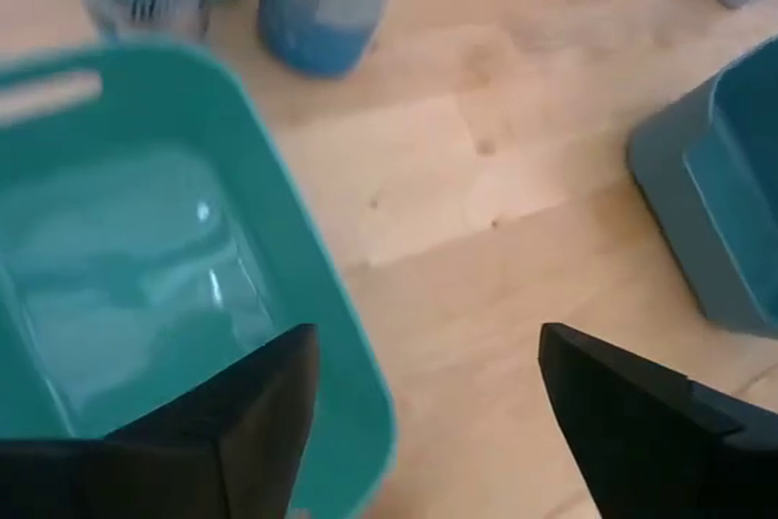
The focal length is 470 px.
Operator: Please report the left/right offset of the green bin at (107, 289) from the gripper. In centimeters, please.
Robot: 14.9 centimeters left, roughly.
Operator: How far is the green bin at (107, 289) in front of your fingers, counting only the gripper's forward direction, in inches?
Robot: 4.6 inches along the approach axis.
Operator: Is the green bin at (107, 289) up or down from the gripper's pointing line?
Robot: It's down in the gripper's frame.
